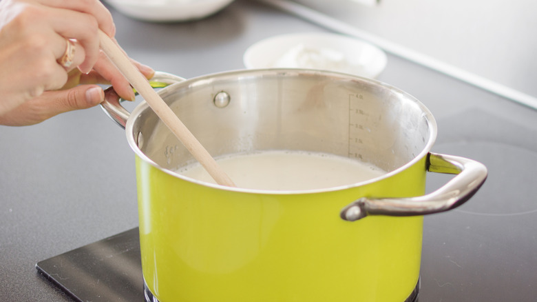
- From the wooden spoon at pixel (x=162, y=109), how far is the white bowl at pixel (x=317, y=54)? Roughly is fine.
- 37 centimetres
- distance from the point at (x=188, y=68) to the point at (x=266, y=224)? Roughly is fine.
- 49 centimetres
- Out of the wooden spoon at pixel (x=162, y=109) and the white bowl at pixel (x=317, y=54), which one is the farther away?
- The white bowl
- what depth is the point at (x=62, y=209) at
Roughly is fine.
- 73 centimetres
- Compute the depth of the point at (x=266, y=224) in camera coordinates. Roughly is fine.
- 52 centimetres
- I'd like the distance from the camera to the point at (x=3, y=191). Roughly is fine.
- 75 centimetres
